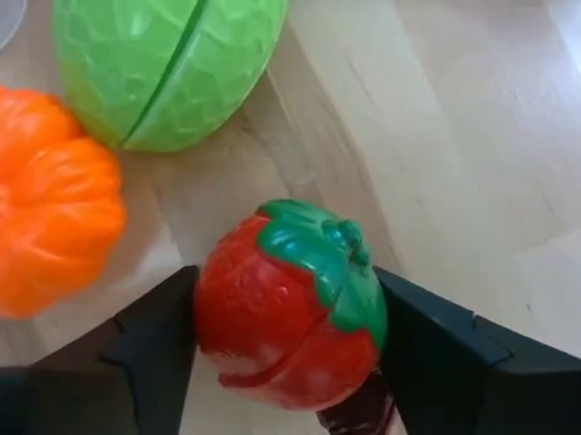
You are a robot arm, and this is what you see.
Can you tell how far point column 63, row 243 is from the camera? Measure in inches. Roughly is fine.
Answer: about 3 in
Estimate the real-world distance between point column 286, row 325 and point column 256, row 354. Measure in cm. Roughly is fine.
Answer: about 1 cm
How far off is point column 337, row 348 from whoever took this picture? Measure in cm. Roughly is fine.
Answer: about 8 cm
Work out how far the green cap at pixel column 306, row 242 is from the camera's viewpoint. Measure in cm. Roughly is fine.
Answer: about 8 cm
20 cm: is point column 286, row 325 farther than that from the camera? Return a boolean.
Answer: false
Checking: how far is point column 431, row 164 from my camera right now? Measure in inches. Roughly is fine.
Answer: about 5 in
